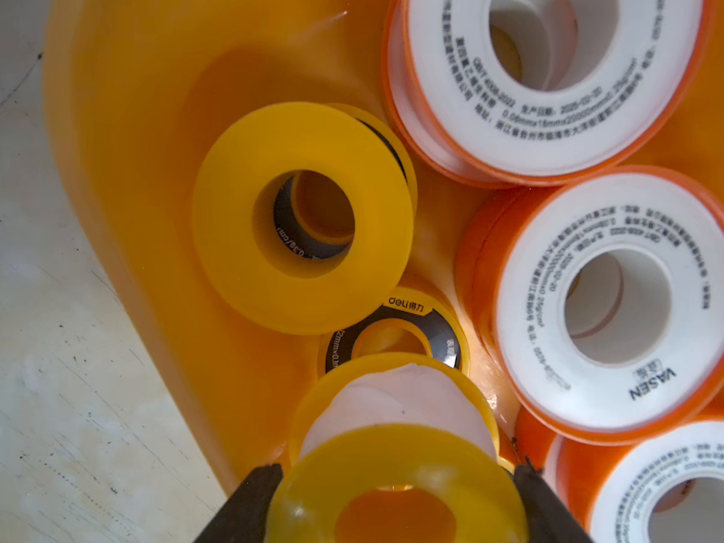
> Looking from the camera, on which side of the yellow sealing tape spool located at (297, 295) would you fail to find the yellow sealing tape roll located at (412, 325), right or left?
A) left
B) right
A
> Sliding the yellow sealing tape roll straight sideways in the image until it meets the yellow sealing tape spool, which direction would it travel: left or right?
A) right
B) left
B
